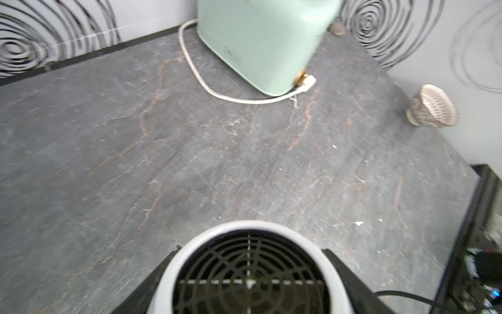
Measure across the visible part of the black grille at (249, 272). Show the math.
Physical span ≈ 5.5 cm
Edges: (180, 272), (320, 272)
Span in pixels = 320 - 180 = 140 px
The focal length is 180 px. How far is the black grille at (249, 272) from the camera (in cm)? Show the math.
Distance = focal length × physical span / span in pixels = 180 × 5.5 / 140 = 7.1 cm
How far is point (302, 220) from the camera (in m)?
0.314
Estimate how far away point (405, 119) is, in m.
0.478
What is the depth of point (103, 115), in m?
0.281
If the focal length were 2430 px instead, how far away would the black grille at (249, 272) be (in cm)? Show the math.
Distance = focal length × physical span / span in pixels = 2430 × 5.5 / 140 = 95.5 cm
